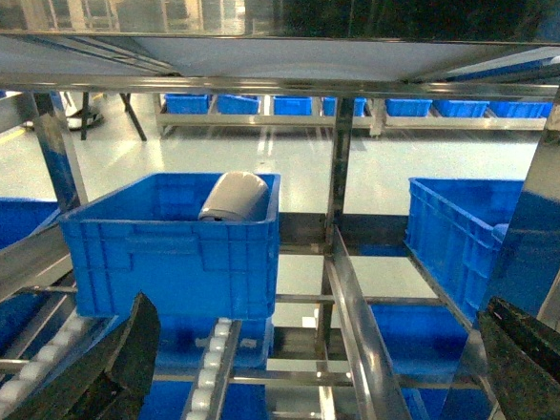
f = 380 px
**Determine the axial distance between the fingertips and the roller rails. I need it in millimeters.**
241mm

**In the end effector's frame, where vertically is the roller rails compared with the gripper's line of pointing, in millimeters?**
down 345mm

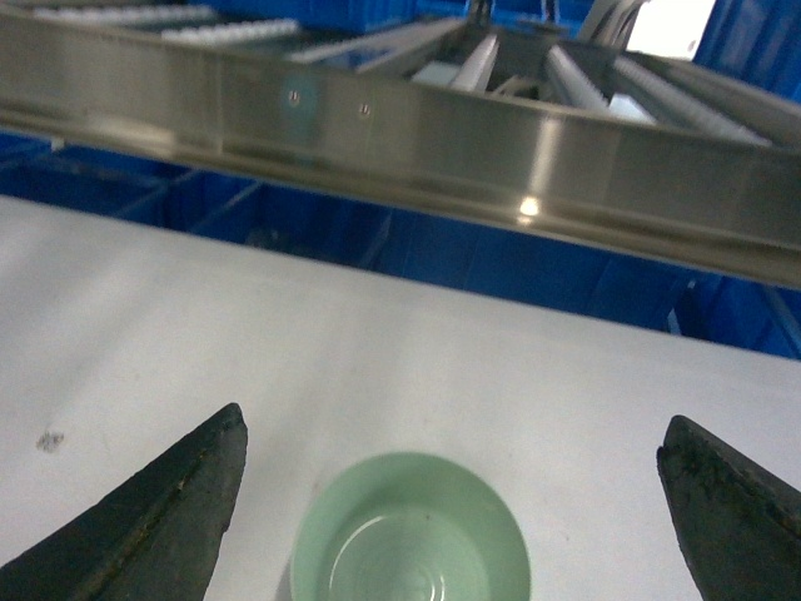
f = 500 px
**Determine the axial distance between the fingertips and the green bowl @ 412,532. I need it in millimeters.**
117mm

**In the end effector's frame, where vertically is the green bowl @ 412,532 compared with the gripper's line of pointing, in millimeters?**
down 198mm

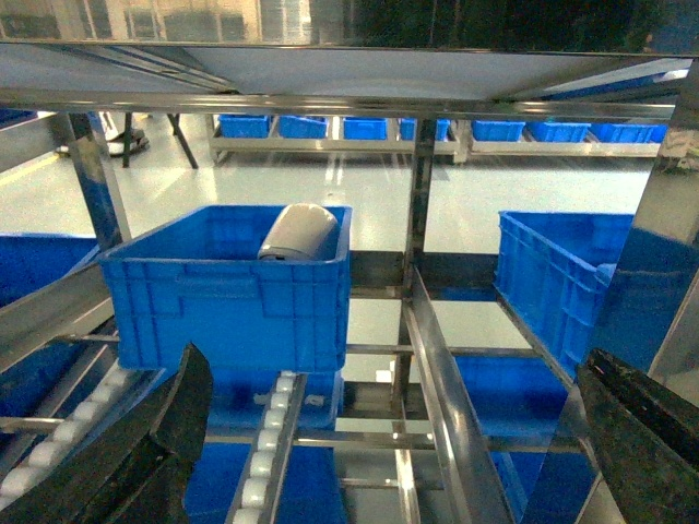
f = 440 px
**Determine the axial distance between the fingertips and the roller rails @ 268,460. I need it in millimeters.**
222mm

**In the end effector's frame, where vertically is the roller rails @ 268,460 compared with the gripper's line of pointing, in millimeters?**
down 339mm

